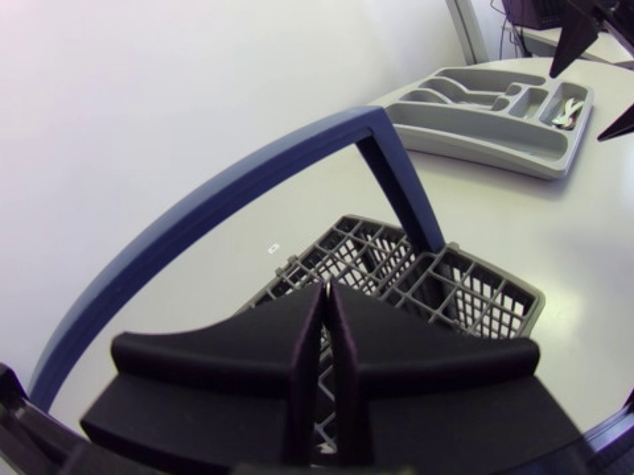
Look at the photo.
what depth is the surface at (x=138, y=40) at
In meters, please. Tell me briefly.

About 0.440 metres from the camera.

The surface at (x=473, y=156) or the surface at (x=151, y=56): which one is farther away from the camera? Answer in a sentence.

I think the surface at (x=151, y=56).

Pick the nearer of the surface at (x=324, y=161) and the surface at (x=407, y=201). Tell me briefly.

The surface at (x=407, y=201), by the look of it.

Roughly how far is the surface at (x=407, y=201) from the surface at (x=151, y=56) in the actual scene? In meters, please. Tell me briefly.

roughly 0.630 metres

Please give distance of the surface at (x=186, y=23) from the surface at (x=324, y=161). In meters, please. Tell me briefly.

~0.442 metres

